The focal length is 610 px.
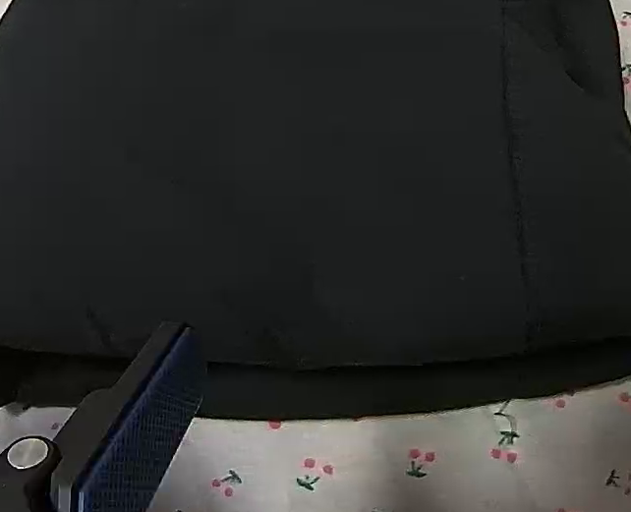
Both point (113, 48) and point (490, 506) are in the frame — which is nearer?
point (490, 506)

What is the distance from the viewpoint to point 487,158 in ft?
0.573

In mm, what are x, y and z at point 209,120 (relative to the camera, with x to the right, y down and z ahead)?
(-36, -44, 197)

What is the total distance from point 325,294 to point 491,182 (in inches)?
2.29

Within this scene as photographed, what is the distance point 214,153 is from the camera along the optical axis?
0.624 feet

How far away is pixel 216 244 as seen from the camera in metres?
0.177

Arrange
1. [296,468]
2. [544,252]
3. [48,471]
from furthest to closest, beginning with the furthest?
1. [296,468]
2. [544,252]
3. [48,471]

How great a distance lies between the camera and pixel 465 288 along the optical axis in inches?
6.41

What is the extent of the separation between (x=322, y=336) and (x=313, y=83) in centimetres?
8.5

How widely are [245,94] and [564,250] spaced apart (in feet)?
0.376

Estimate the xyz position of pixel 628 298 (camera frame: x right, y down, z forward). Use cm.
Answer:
(8.8, 1.4, 15.7)

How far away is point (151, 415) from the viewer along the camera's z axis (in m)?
0.096

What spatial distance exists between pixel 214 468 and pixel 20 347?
7.5 cm

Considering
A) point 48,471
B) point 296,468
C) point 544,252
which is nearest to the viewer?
point 48,471

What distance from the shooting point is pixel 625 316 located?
0.517 ft

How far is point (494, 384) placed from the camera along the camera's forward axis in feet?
0.640

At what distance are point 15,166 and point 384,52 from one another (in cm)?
13.8

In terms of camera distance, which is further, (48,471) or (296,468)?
(296,468)

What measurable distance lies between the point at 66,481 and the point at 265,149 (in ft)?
0.428

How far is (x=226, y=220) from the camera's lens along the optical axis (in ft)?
0.589

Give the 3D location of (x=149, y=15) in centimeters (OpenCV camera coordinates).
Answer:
(-7.1, -9.5, 22.9)

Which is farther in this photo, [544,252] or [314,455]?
[314,455]

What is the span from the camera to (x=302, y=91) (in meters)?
0.196
